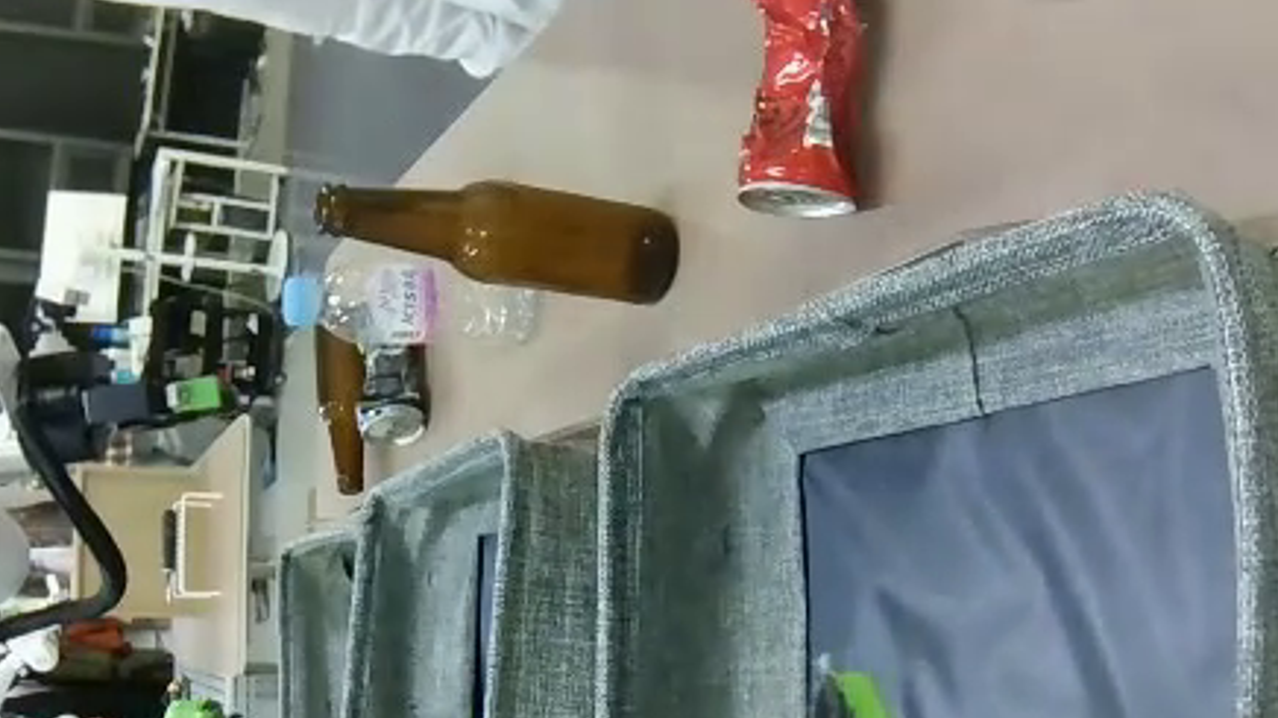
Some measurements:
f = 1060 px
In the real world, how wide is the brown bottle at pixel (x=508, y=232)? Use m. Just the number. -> 0.051
